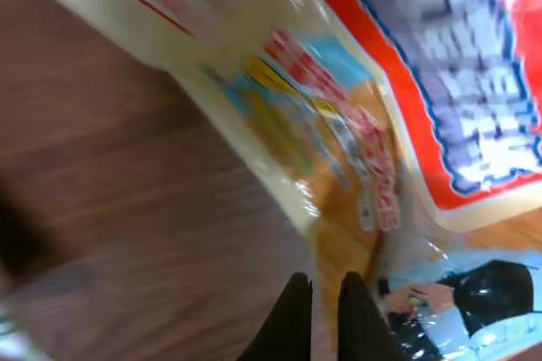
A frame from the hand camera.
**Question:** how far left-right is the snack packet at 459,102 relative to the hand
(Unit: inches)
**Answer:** 1.8 in right

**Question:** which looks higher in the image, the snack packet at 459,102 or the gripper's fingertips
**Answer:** the snack packet at 459,102

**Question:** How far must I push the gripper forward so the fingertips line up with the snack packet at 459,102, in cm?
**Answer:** 4.1 cm

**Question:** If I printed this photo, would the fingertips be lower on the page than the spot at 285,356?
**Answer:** no

